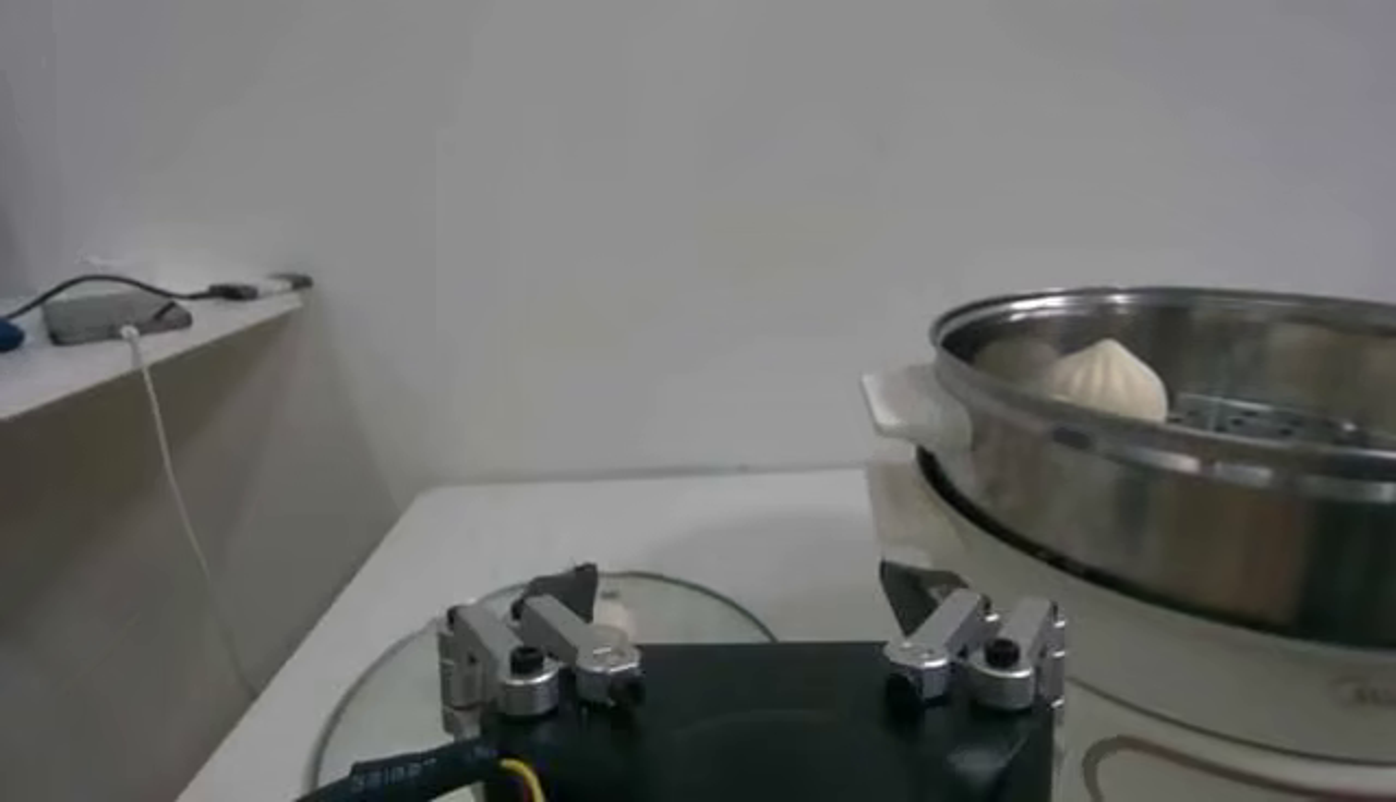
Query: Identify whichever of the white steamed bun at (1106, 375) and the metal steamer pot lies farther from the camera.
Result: the white steamed bun
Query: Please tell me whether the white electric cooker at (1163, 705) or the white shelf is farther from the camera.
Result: the white shelf
